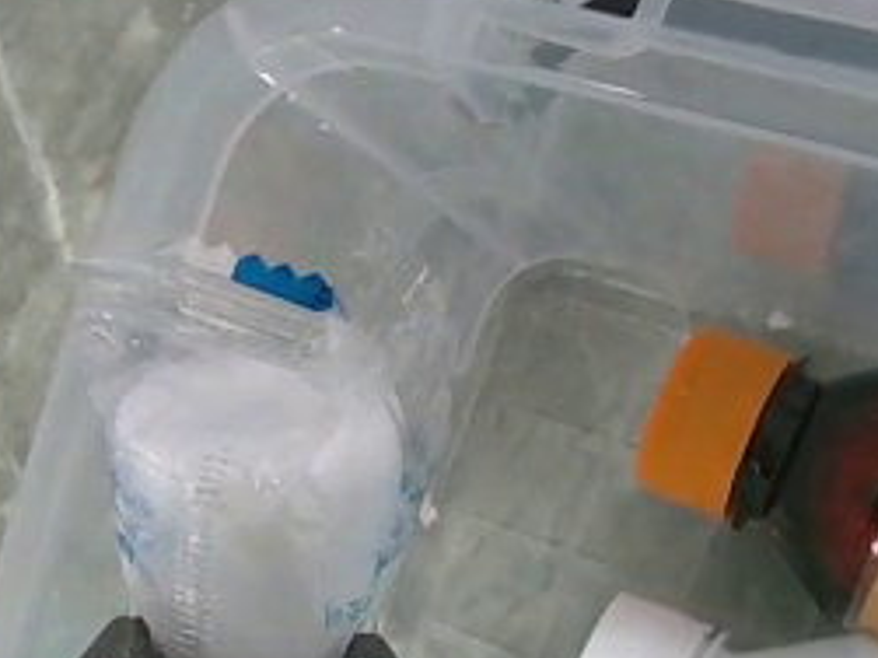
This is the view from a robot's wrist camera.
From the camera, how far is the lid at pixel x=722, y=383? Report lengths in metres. about 0.219 m
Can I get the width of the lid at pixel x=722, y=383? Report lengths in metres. about 0.016 m
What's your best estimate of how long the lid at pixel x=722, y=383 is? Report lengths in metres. about 0.028 m
